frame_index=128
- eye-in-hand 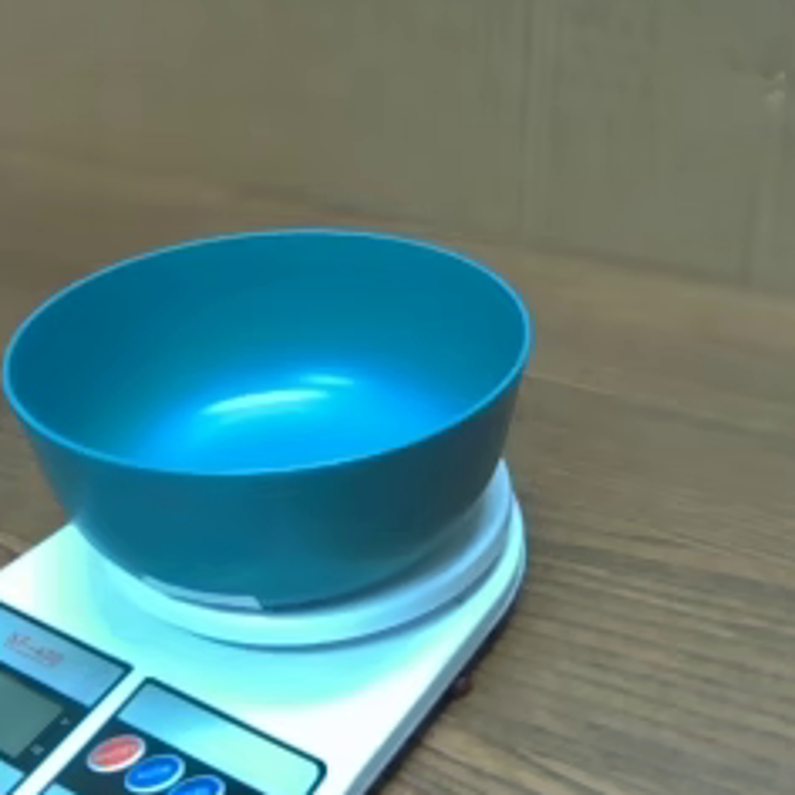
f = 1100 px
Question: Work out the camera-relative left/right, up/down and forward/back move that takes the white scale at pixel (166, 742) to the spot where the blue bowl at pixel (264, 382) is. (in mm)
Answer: 6 right, 92 up, 126 forward

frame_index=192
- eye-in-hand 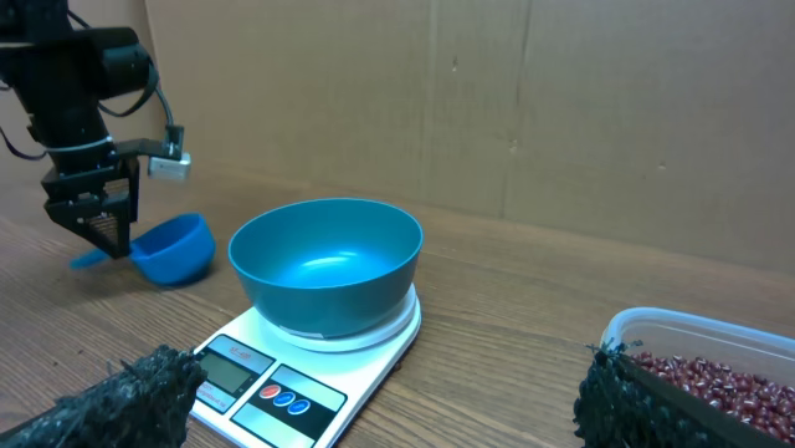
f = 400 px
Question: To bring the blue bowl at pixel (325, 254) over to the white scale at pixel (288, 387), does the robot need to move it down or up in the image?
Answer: down

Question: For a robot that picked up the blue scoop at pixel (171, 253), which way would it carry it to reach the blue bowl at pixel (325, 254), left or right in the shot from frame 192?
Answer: right

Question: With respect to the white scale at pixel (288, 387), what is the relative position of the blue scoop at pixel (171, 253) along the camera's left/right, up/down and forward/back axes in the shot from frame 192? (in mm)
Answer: 160 left, 93 up, 128 forward

